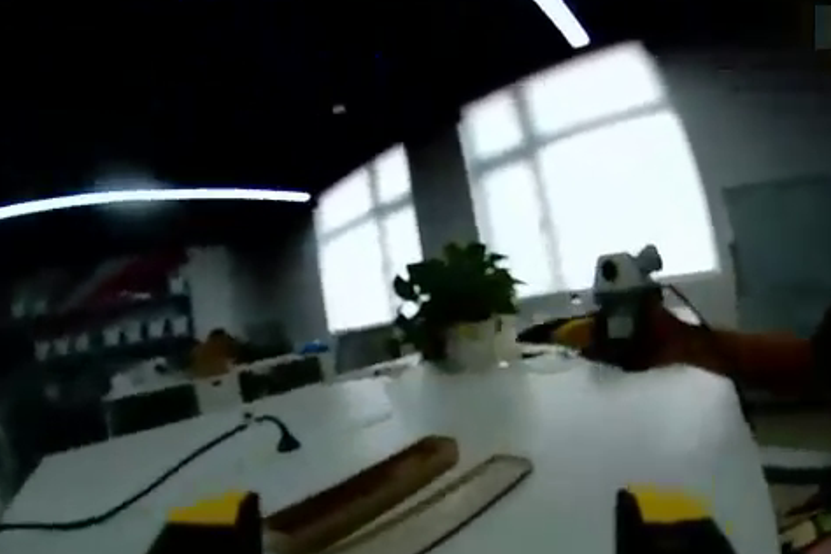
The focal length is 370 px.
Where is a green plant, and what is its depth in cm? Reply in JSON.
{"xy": [460, 286], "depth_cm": 103.1}
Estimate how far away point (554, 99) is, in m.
2.247
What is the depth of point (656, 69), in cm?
170.0
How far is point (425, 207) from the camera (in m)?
3.163
